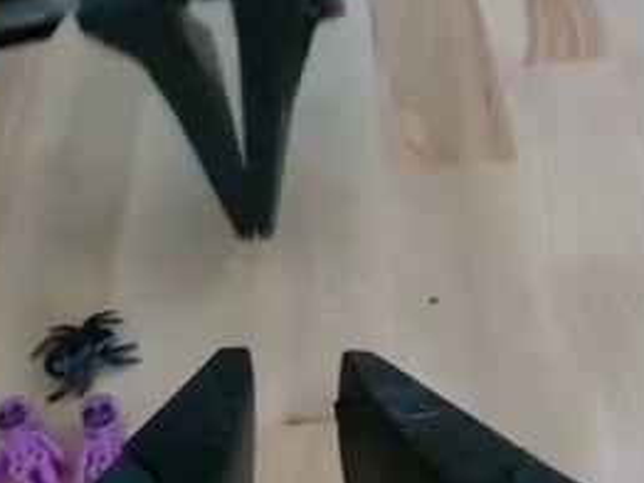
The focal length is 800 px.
Query: From where this photo was taken, how far away is the surface at (99, 218)?
A. 0.144 metres B. 0.503 metres C. 0.938 metres D. 0.269 metres
Result: D
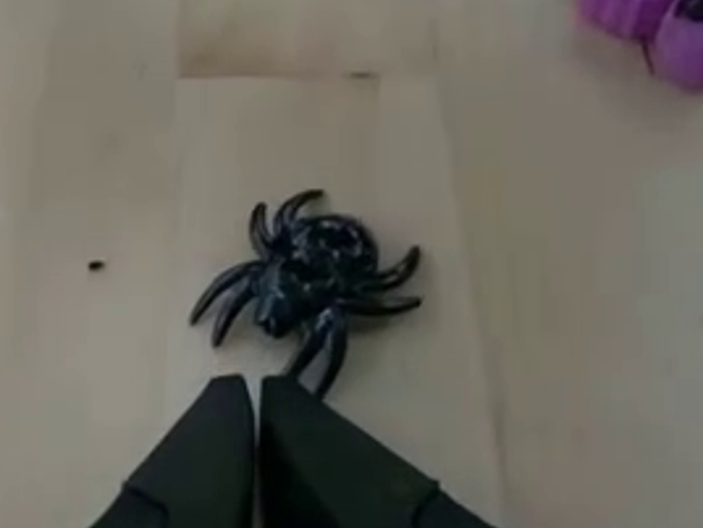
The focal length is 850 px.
Query: From where this photo was taken, how far away is the surface at (641, 274)?
A. 0.129 metres B. 0.261 metres
Result: A
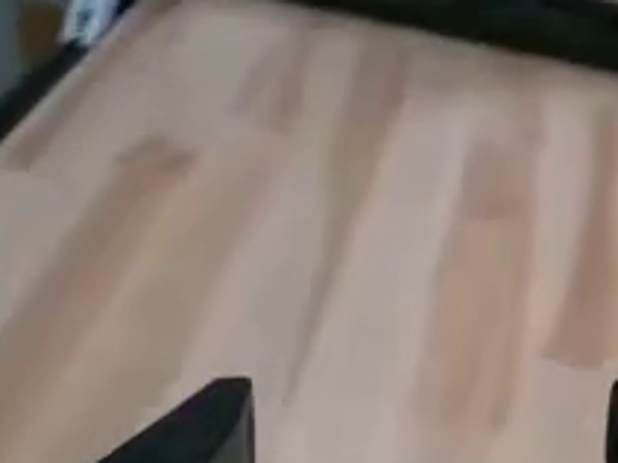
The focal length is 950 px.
Query: From where this photo was taken, how far away is the surface at (65, 347)?
A. 0.391 metres B. 0.209 metres
Result: A
